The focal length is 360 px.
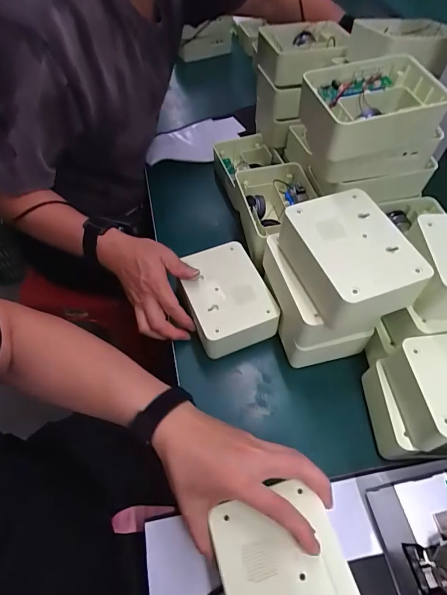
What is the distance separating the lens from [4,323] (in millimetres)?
365

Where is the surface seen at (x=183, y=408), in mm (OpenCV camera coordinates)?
(-40, 111, 357)

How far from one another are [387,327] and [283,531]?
0.822ft

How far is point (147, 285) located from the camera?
1.516 feet

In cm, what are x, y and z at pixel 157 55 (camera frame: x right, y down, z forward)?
(-10.9, -39.9, 58.6)

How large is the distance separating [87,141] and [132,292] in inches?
9.59

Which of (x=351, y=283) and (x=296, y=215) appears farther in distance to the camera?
(x=296, y=215)

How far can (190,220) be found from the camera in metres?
0.65

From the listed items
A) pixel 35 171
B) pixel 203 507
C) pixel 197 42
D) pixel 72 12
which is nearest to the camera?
pixel 203 507

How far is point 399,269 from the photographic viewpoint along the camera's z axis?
351 mm

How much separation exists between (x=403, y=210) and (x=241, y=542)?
0.46 meters

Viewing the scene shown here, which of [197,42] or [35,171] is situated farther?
[197,42]

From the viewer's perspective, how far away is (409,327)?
1.373 ft

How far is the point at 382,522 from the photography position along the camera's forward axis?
0.38 m

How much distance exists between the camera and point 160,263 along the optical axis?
1.539ft

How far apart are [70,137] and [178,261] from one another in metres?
0.23

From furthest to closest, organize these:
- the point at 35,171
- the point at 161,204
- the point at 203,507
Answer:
1. the point at 161,204
2. the point at 35,171
3. the point at 203,507

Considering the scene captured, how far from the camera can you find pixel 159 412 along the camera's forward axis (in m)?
0.35

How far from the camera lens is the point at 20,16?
40.5 cm

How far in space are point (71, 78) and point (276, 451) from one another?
0.50m

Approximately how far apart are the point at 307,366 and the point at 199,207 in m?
0.35

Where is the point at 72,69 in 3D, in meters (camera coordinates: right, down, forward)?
(-0.188, -0.285, 0.444)

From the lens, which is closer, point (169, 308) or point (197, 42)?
point (169, 308)
